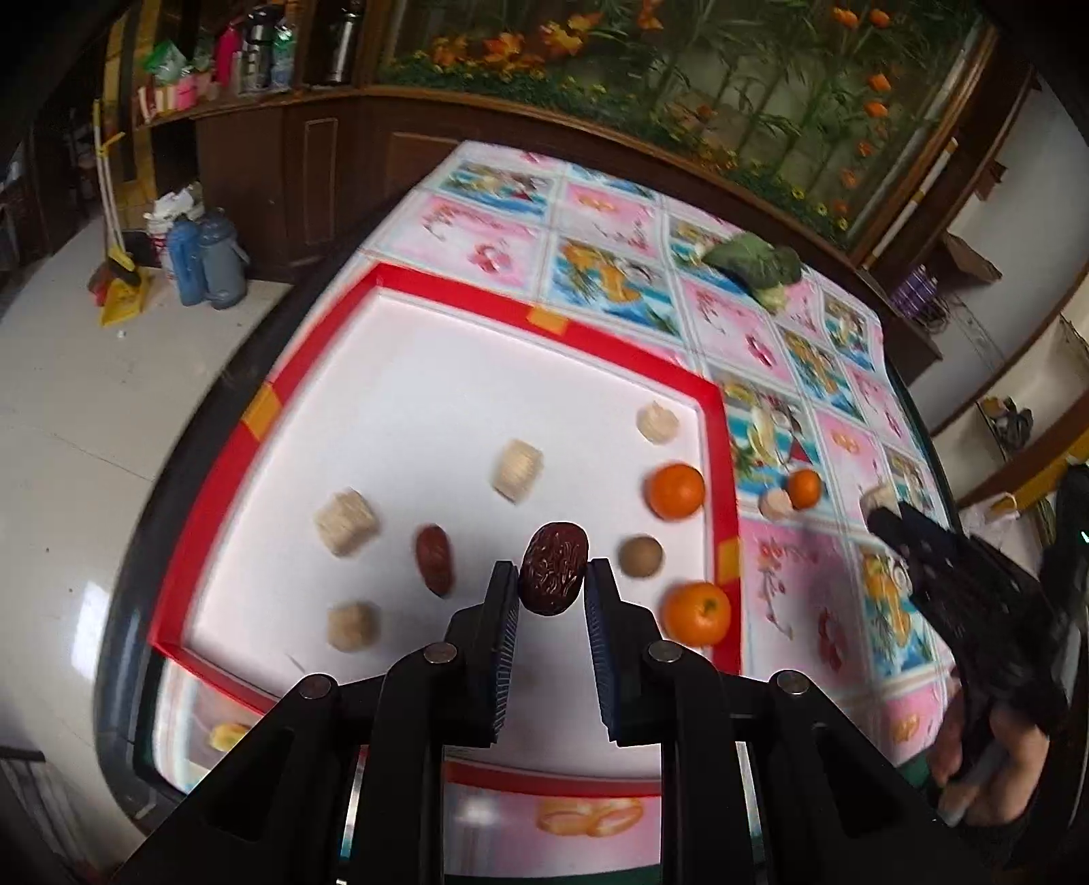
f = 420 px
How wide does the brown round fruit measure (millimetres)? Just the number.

24

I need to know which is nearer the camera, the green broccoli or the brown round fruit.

brown round fruit

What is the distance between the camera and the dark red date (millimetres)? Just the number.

114

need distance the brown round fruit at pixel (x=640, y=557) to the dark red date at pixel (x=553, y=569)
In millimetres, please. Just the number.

97

